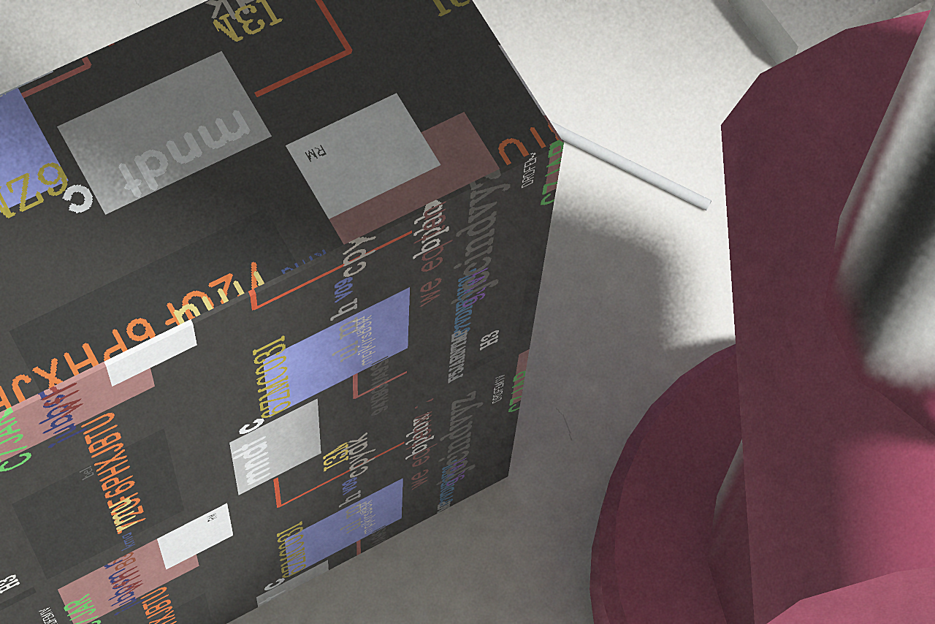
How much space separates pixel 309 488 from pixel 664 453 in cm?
10.9

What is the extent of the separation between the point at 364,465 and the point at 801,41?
0.700ft

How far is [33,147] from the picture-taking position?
0.454 metres

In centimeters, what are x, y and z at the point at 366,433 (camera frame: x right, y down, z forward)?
(-2.5, 3.0, 55.3)

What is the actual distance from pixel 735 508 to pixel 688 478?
0.056 meters

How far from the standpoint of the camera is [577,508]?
2.133ft

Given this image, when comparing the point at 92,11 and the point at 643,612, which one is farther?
the point at 92,11

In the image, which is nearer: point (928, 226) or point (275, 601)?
point (928, 226)

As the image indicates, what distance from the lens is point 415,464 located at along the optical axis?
59.6 centimetres

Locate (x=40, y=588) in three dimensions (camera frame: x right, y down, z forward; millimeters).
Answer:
(-100, 65, 527)

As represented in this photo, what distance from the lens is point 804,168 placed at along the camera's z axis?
1.525 feet

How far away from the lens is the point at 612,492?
0.618 metres

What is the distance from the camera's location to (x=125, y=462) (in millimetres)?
486

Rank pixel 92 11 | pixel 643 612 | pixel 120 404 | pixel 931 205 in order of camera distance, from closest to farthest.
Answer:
pixel 931 205 < pixel 120 404 < pixel 643 612 < pixel 92 11

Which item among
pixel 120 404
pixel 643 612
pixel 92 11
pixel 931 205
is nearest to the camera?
pixel 931 205

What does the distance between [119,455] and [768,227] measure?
14.6 cm

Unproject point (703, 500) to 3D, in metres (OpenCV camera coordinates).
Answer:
(0.064, 0.052, 0.616)

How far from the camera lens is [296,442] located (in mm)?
532

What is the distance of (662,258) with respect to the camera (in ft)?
2.240

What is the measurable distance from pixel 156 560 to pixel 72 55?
21.1cm

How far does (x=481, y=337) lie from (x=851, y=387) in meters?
0.120

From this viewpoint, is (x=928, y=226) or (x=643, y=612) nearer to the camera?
(x=928, y=226)

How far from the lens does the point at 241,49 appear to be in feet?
1.526
